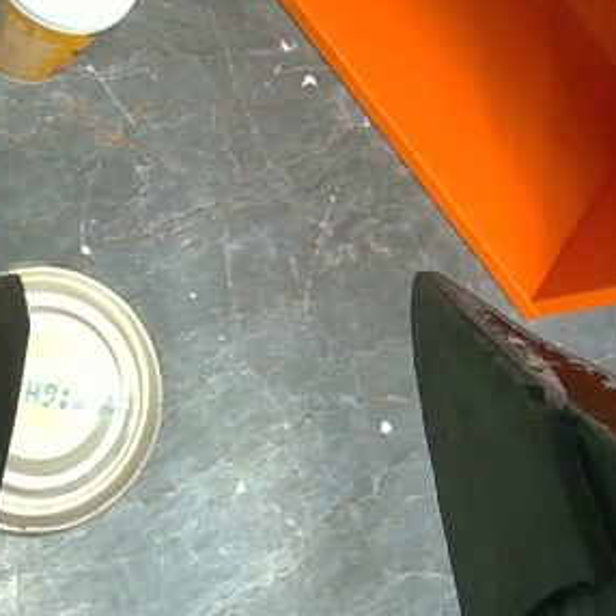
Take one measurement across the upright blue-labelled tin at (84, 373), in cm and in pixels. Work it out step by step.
True size ≈ 7.7 cm
Endpoints: (74, 526), (91, 279)
Apparent size = √((91 − 74)² + (526 − 279)²) = 248 px
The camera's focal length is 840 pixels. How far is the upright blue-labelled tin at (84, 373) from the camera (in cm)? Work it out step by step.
Depth = focal length × true size ÷ apparent size = 840 × 7.7 ÷ 248 = 26.1 cm
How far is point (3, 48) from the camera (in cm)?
37.5
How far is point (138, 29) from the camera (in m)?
0.450
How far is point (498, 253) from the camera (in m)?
0.527
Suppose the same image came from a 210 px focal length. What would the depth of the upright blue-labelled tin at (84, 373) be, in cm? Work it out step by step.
Depth = focal length × true size ÷ apparent size = 210 × 7.7 ÷ 248 = 6.5 cm
